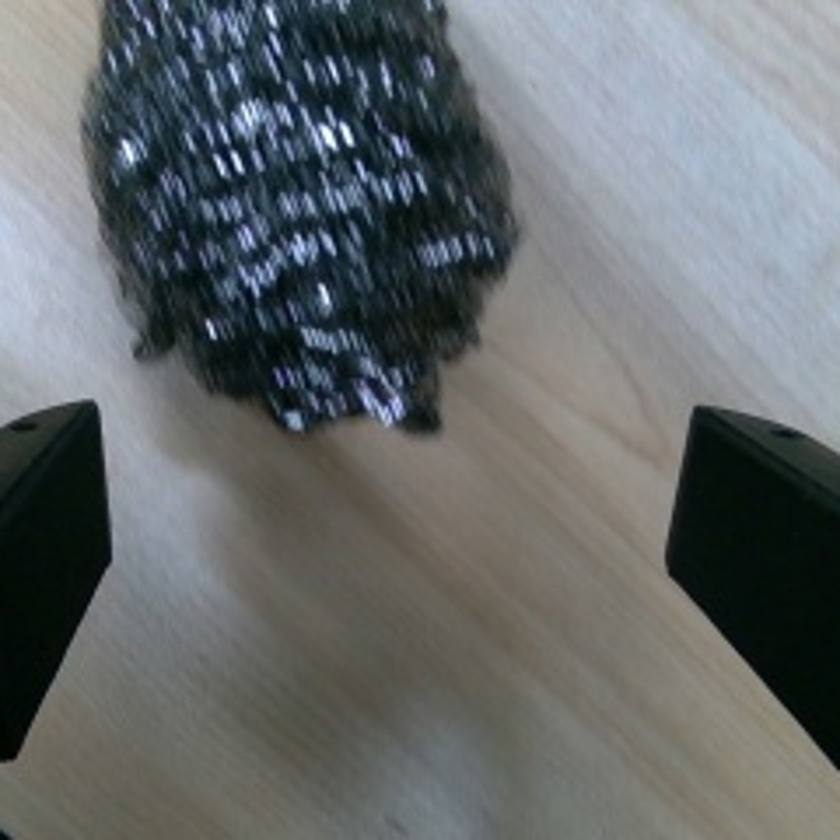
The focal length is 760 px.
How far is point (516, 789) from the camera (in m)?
0.135
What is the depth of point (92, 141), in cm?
10.1
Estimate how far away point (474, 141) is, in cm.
9.6
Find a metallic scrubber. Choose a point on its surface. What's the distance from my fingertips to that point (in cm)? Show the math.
Where the fingertips would meet: pixel (384, 463), depth ≈ 11.2 cm
Metallic scrubber: pixel (299, 194), depth ≈ 9.4 cm
Forward = object depth − fingertip depth = 9.4 − 11.2 = -1.8 cm
Right of the fingertips ≈ -1.2 cm
Down from the fingertips ≈ -3.4 cm
Total distance = √(forward² + right² + down²) = √((-1.8)² + (-1.2)² + (-3.4)²) = 4.0 cm
